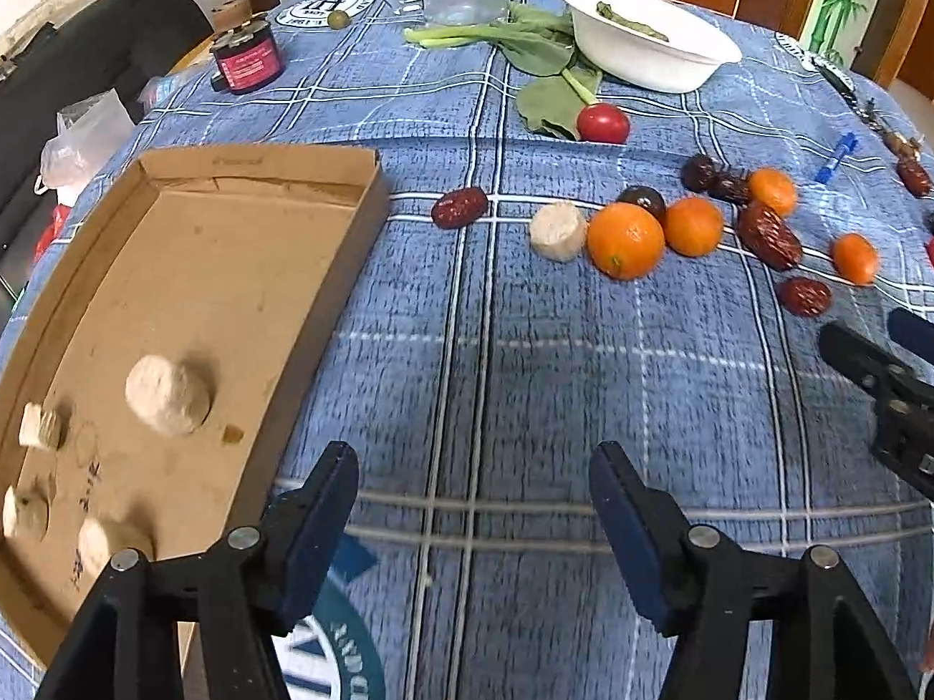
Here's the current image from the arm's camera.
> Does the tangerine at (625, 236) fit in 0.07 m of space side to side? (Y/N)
Y
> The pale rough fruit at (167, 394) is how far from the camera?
0.149 m
